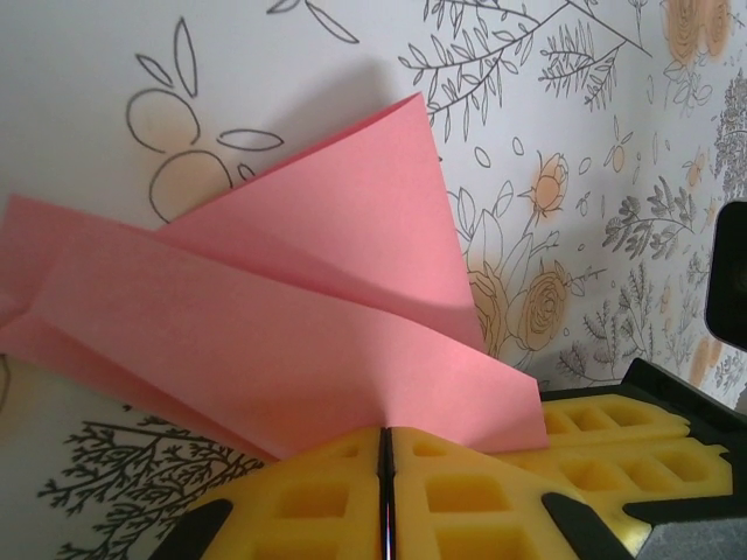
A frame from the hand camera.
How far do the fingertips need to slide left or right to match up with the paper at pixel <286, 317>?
1.6cm left
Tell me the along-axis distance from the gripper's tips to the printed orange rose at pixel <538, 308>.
5.7cm
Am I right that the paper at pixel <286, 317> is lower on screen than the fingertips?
No
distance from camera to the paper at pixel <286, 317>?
7.3cm
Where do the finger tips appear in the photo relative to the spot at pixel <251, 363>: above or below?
Below
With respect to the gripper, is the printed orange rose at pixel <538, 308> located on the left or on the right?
Right
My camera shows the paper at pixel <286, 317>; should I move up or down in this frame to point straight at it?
Up
